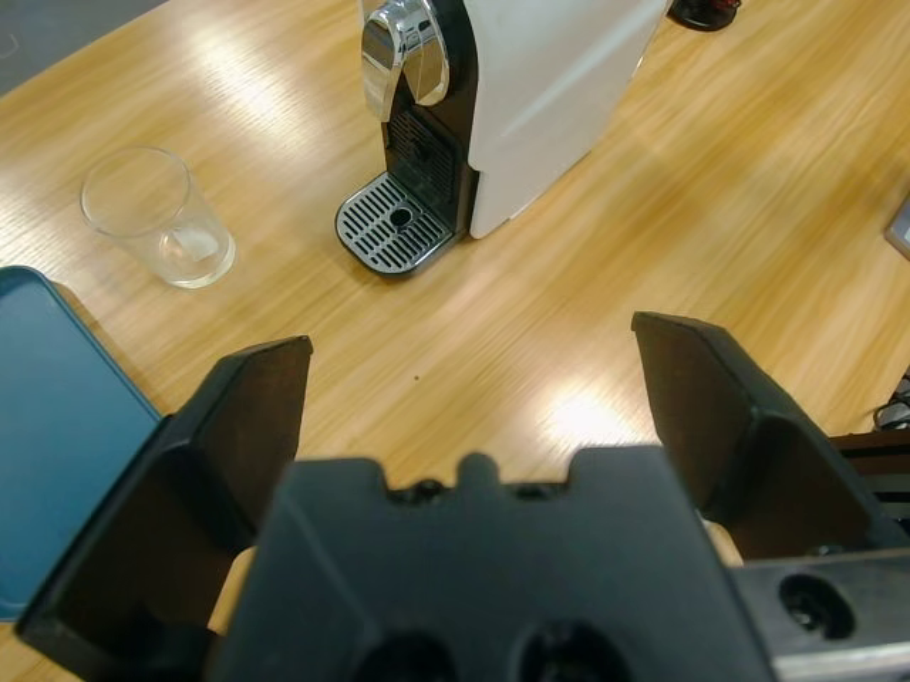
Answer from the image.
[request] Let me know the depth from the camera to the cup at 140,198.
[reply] around 32.1 cm
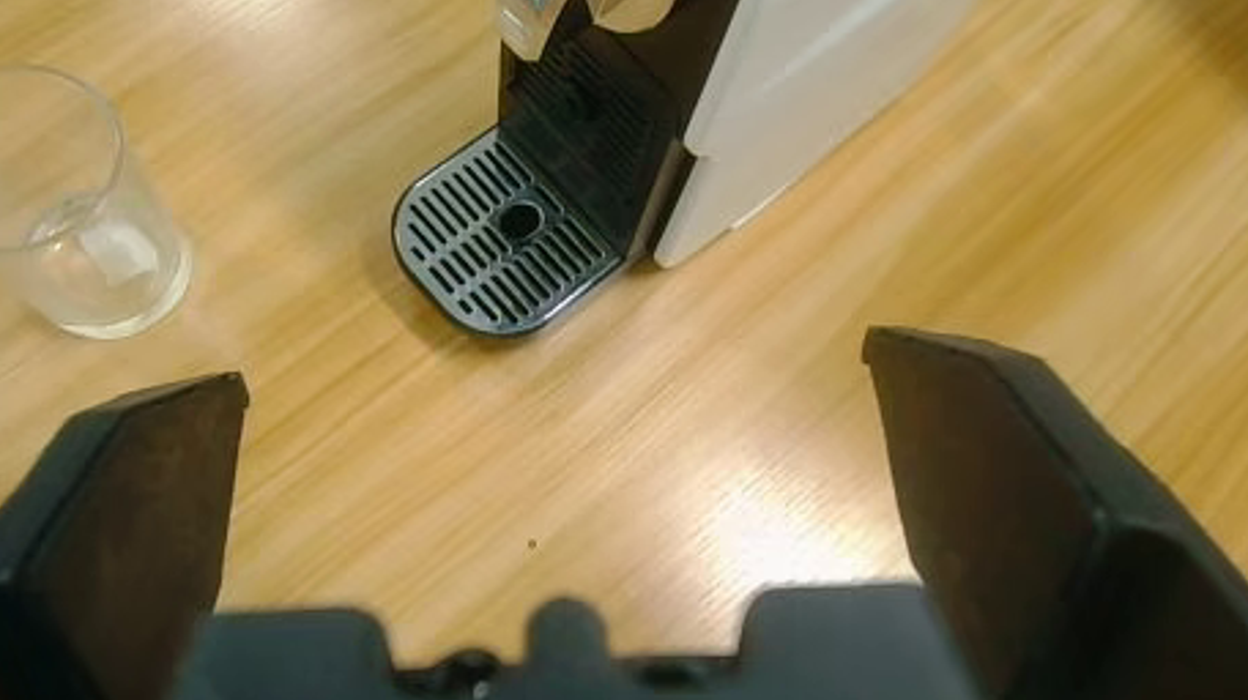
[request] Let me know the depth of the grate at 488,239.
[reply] around 34.2 cm
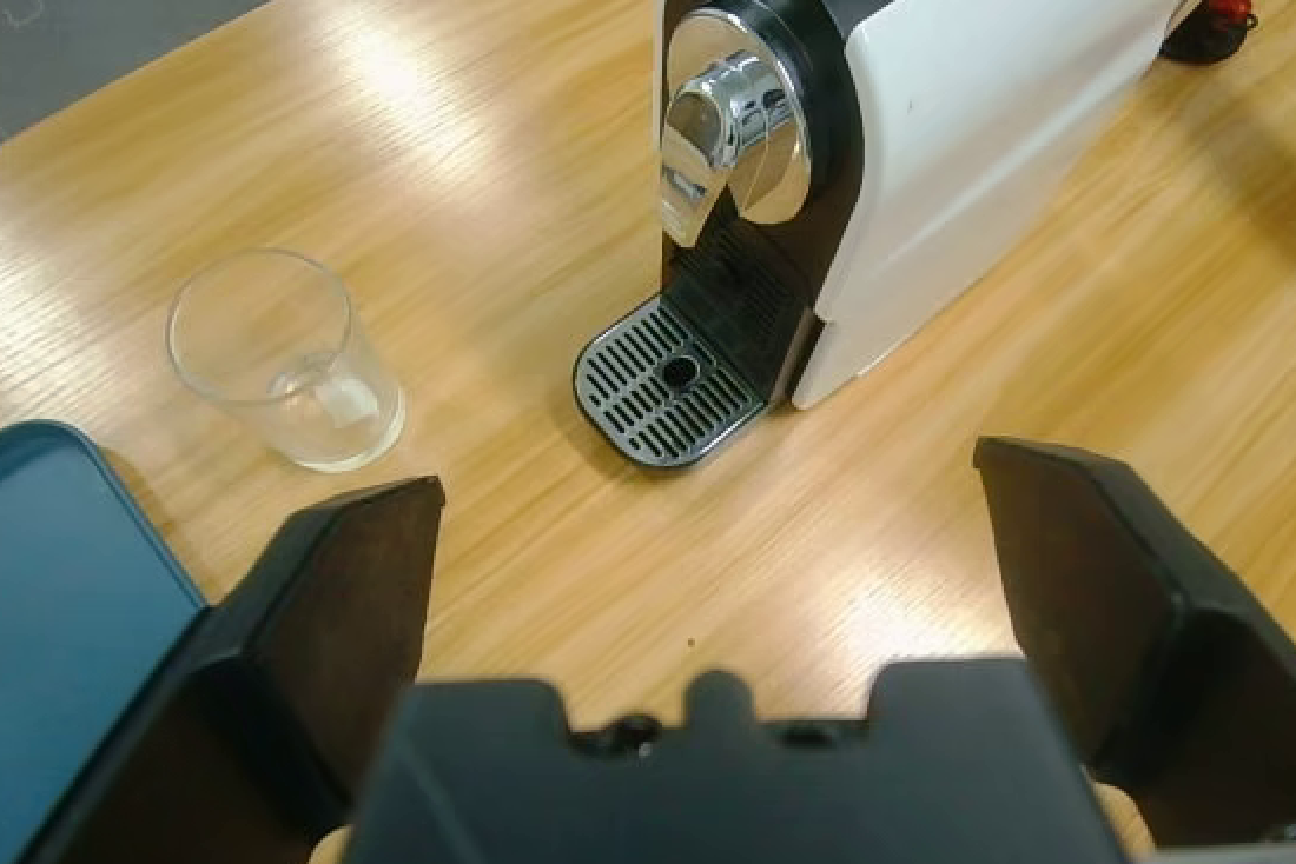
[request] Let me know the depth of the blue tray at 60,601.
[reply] around 32.3 cm
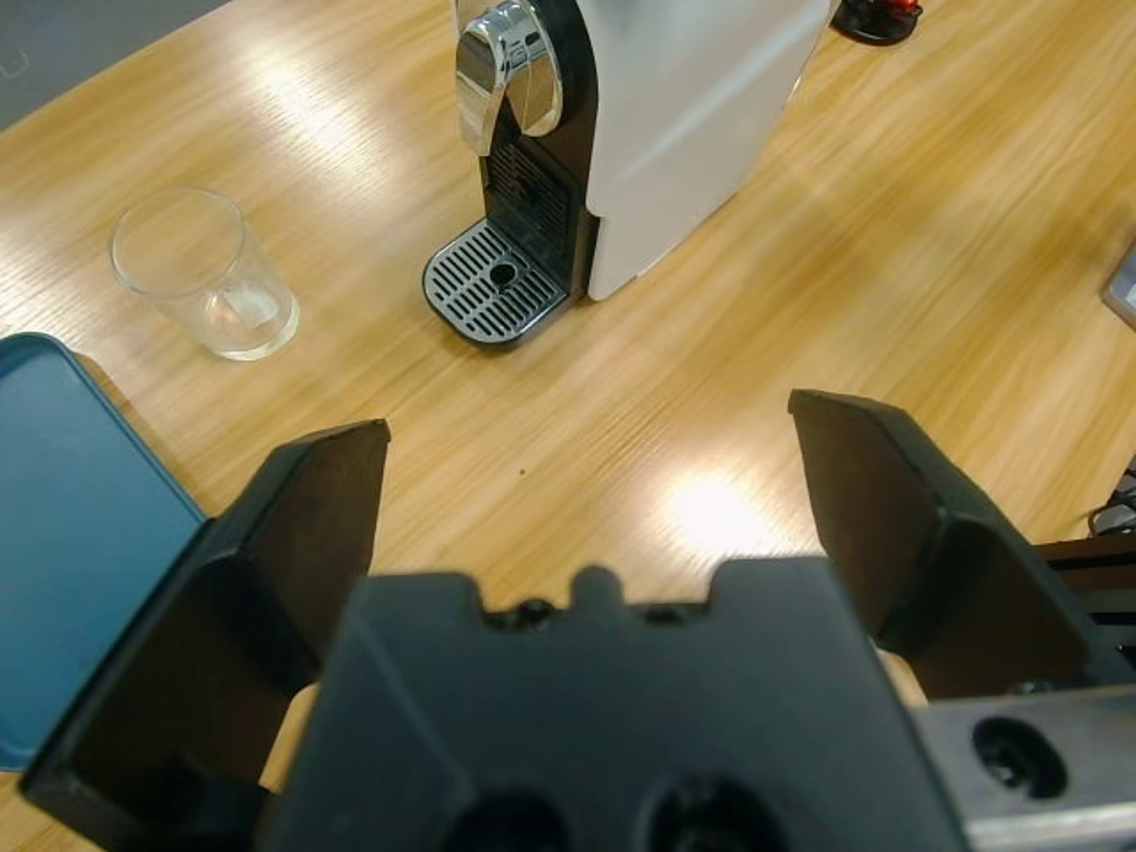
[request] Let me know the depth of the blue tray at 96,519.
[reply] around 32.0 cm
